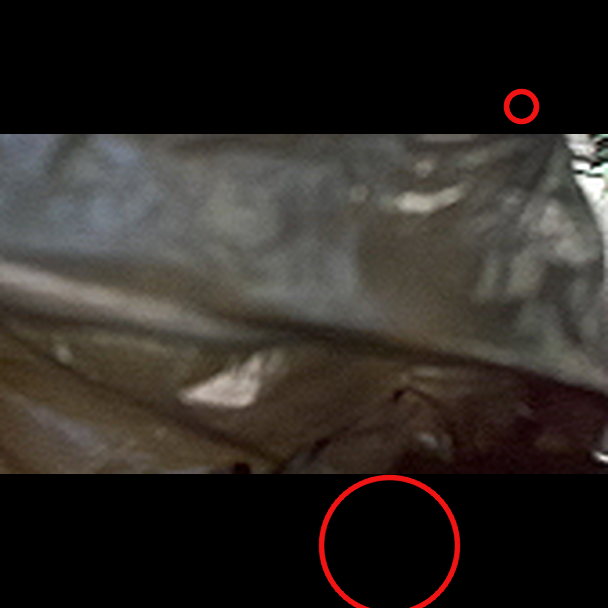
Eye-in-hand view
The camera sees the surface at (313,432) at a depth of 12cm.
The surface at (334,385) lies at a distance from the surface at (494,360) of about 7cm.
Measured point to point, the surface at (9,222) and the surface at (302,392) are 12cm apart.
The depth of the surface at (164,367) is 12cm.
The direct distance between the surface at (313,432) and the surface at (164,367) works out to 6cm.
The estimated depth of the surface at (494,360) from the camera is 13cm.
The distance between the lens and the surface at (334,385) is 12cm.
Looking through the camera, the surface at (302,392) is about 12cm away.
